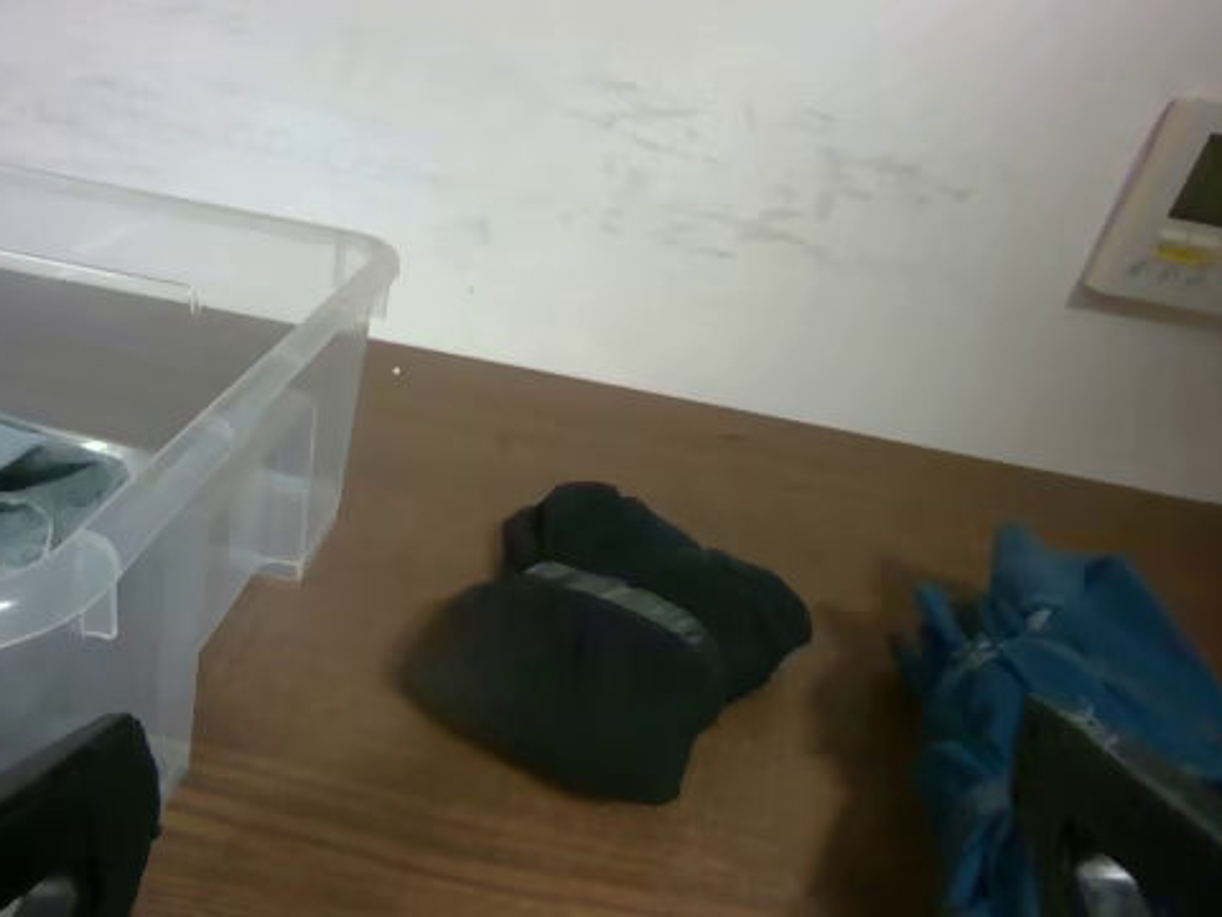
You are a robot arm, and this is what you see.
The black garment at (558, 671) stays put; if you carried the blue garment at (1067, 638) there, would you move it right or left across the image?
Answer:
left
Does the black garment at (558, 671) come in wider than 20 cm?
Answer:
No
